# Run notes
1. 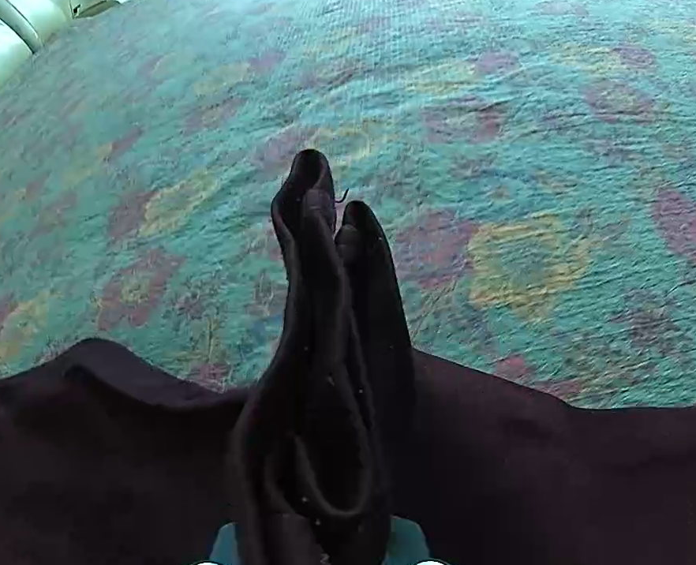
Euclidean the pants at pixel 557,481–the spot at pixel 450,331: 9 cm
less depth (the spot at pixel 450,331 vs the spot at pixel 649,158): the spot at pixel 450,331
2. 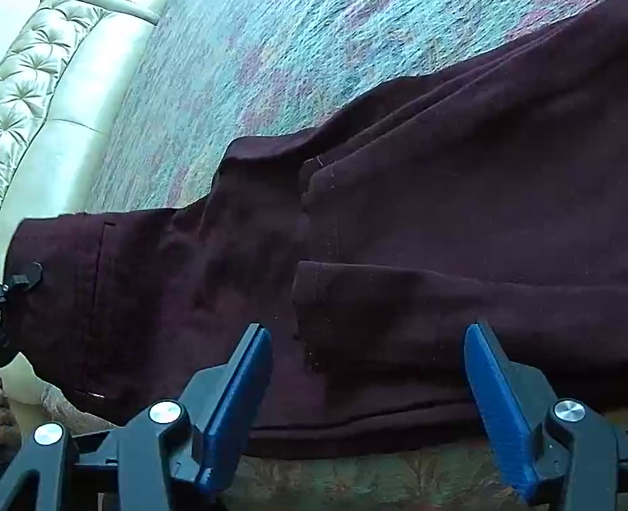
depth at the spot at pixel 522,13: 18 cm
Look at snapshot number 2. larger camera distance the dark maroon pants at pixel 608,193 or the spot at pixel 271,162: the spot at pixel 271,162
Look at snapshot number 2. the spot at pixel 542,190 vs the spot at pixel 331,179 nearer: the spot at pixel 542,190
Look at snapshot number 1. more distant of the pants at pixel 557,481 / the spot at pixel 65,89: the spot at pixel 65,89
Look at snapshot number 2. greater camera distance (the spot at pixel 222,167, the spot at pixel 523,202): the spot at pixel 222,167
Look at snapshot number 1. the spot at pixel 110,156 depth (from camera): 48 cm
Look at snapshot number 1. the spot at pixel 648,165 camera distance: 29 cm
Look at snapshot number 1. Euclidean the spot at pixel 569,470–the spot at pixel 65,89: 100 cm
